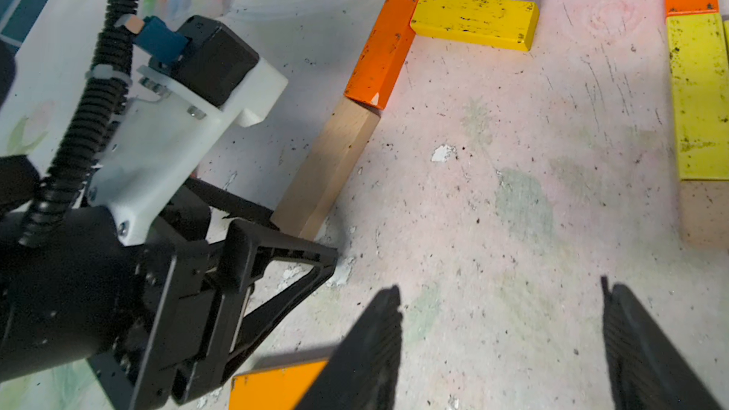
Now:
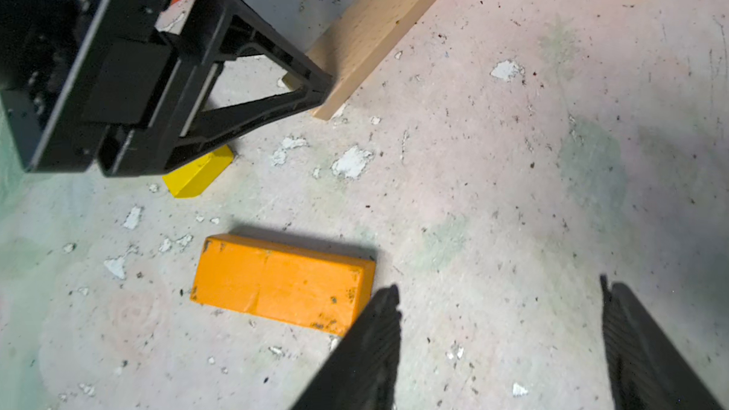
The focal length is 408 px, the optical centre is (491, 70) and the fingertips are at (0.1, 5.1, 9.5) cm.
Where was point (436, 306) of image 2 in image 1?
[429, 370]
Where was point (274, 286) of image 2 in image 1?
[293, 396]
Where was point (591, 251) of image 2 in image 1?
[538, 274]
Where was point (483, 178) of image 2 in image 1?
[443, 245]
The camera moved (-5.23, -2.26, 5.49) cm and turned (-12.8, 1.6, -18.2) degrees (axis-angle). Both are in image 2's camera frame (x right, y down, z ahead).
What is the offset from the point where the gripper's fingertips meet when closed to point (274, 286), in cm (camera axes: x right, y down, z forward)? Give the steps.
In image 1: (293, 396)
Lens distortion: small, but non-square pixels can throw off triangulation
Depth ≈ 19.5 cm
Right of the camera ≈ -10.4 cm
Down from the camera ≈ 9.7 cm
Offset = (right, down, depth) - fingertips = (-10.4, 9.7, 19.5) - (0.1, 5.1, 9.5) = (-10.5, 4.6, 10.0) cm
Between the fingers? no
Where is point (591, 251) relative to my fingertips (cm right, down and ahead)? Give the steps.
In image 1: (538, 274)
Lens distortion: small
Corrected for the turn = (538, 274) rotated by (12.8, -1.6, 18.2) degrees = (476, 173)
Disparity in x = 476 - 591 = -115 px
Pixels from centre = 476 - 491 = -15 px
Depth = (focal length · move right - pixels from centre · move ahead) / disparity = (408 · (-5.23) - (-15) · 5.49) / (-115) = (-2133.84 - (-82.35)) / (-115) = -2051.49 / (-115) = 17.8 cm
Right of the camera ≈ 4.4 cm
Down from the camera ≈ 7.3 cm
Offset = (right, down, depth) - fingertips = (4.4, 7.3, 17.8) - (0.1, 5.1, 9.5) = (4.3, 2.2, 8.3) cm
Between the fingers? no
